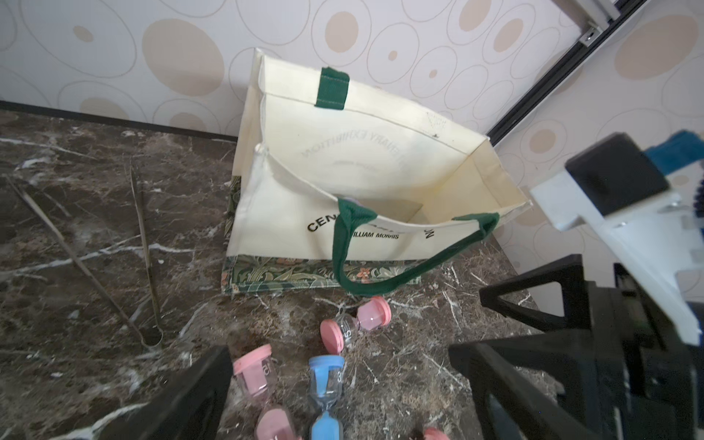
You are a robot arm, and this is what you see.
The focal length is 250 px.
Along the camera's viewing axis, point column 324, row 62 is 44.3 cm out.
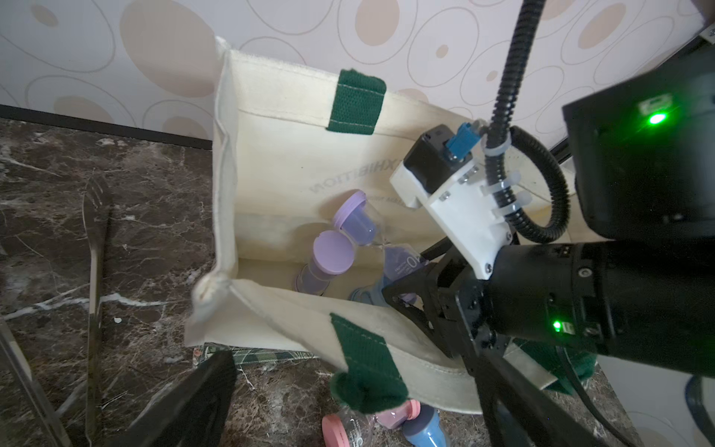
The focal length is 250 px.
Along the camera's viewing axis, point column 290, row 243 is 29.0 cm out.
